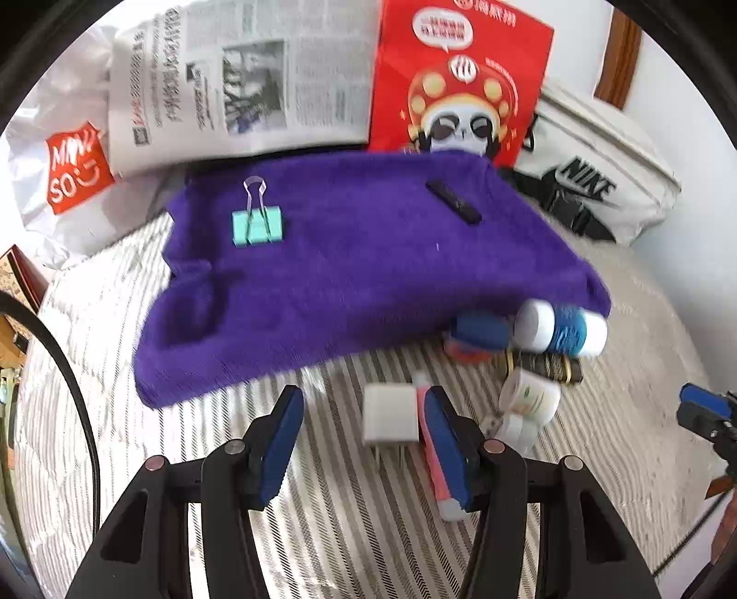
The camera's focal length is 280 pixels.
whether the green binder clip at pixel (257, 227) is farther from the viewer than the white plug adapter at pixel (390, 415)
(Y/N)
Y
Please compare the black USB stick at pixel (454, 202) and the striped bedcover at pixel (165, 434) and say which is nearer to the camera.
Pretty sure it's the striped bedcover.
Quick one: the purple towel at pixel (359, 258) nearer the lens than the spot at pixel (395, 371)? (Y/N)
N
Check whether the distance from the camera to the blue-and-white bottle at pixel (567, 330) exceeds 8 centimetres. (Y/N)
Y
